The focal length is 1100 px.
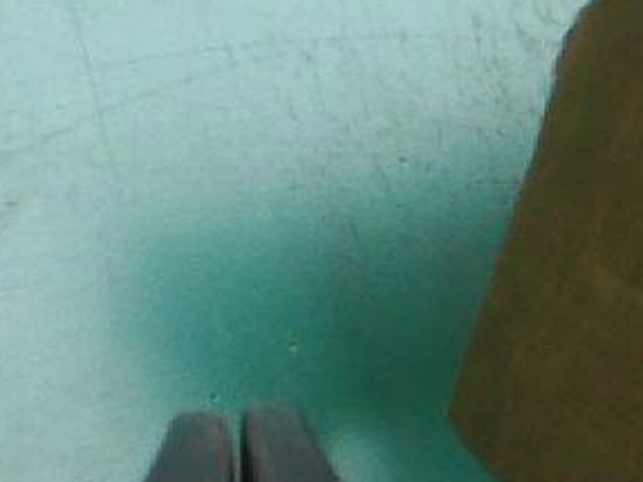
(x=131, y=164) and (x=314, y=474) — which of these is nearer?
(x=314, y=474)

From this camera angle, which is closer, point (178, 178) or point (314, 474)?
point (314, 474)

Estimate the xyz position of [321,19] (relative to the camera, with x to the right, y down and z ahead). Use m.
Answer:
(0.000, -0.075, 0.371)

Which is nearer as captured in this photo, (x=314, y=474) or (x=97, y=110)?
(x=314, y=474)

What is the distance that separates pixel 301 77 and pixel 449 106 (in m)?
0.056

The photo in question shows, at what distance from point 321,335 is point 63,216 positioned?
8.7 cm

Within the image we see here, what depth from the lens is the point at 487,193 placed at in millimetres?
382

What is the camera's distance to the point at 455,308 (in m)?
0.366

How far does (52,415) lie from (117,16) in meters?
0.124

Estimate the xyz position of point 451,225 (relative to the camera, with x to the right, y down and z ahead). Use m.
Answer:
(0.043, -0.005, 0.373)

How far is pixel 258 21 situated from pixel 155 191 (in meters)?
0.071

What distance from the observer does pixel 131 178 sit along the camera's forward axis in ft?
1.072

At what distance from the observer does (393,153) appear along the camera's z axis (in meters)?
0.370

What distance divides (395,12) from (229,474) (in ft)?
0.993

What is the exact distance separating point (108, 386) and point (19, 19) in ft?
0.370

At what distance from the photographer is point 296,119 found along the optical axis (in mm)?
357

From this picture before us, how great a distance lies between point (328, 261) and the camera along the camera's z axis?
34.9 centimetres

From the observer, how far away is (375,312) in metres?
0.352

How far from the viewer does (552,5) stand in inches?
16.41

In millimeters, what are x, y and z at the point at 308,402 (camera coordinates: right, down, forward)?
(-4, 48, 334)

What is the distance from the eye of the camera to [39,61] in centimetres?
32.3
